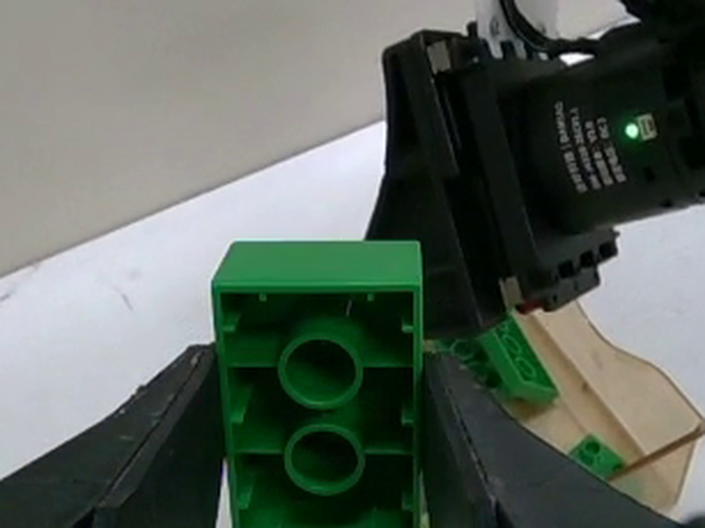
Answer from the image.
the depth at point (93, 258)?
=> Its depth is about 584 mm.
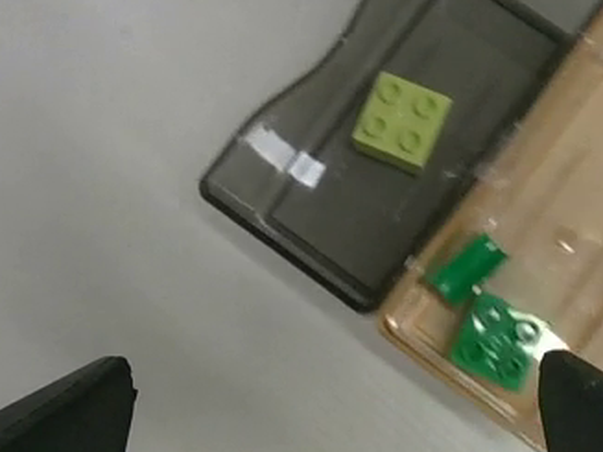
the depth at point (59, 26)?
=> Its depth is about 359 mm.
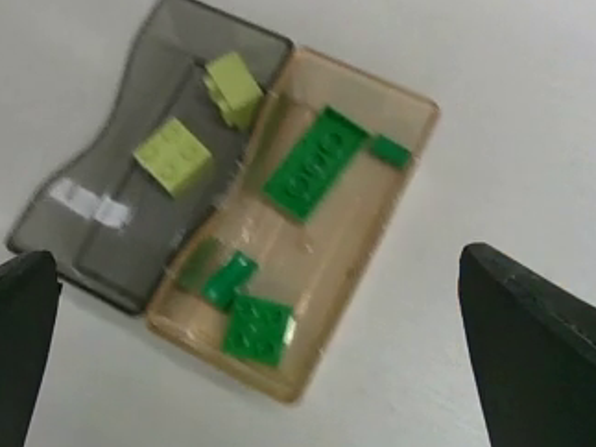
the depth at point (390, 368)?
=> Its depth is about 388 mm.
